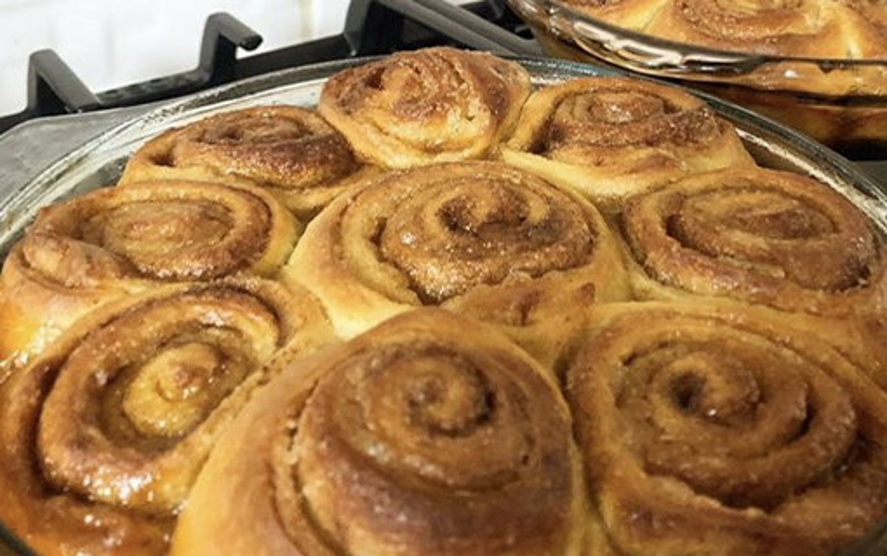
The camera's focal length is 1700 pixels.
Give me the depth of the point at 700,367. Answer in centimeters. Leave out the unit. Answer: 40.1
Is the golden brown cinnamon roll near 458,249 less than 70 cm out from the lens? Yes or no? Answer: yes
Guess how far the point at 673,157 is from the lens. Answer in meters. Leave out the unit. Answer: 0.480
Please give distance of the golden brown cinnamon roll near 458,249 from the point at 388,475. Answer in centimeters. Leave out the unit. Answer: 9.1
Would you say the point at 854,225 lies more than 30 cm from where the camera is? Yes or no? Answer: yes
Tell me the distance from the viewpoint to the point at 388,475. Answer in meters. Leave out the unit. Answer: 0.358
